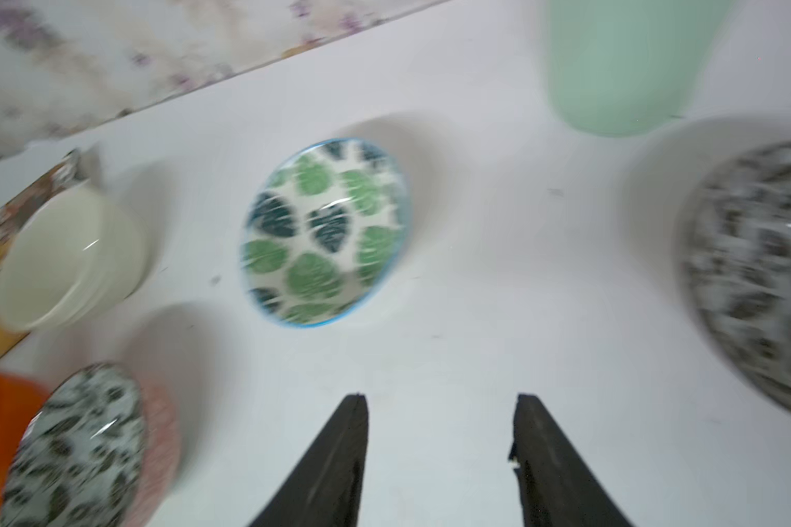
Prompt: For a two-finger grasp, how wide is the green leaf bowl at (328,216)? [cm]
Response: 11 centimeters

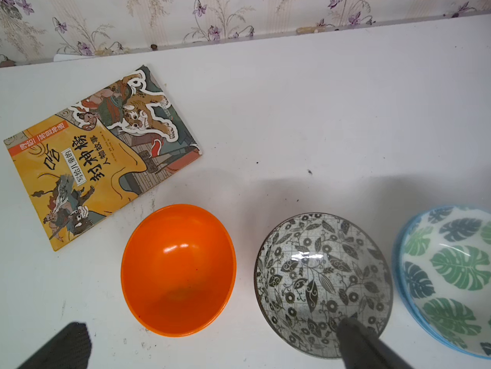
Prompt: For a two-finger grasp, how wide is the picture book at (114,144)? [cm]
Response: 23 centimeters

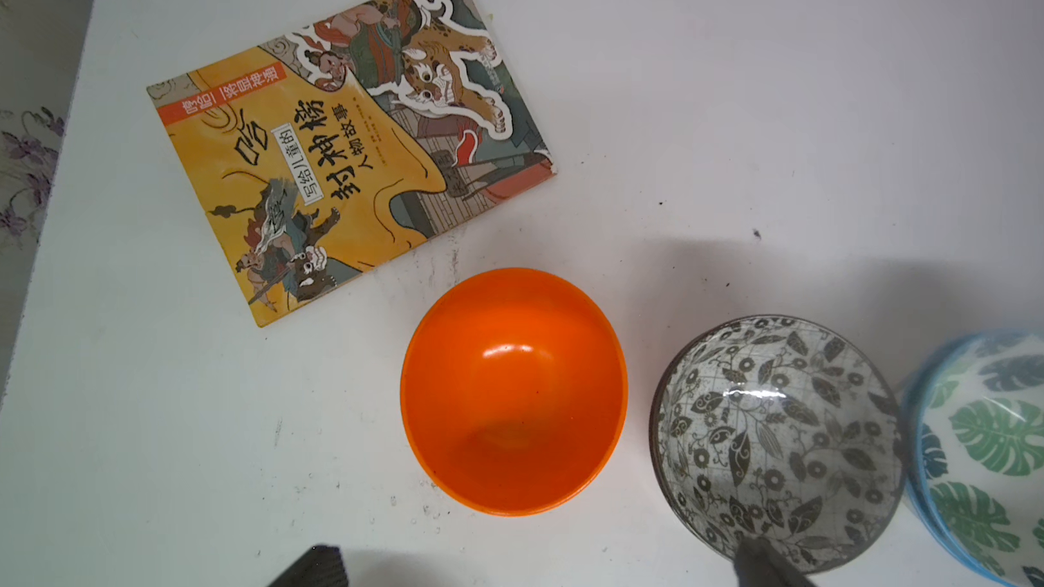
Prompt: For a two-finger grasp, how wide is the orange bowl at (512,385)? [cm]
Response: 11 centimeters

